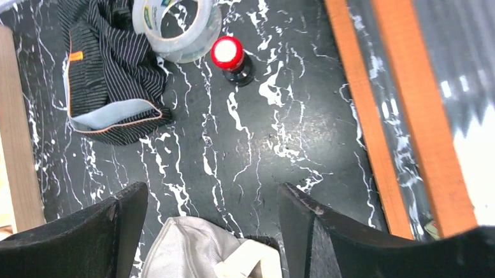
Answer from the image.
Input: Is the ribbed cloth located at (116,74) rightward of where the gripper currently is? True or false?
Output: False
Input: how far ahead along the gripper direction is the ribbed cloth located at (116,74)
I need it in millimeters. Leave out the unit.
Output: 262
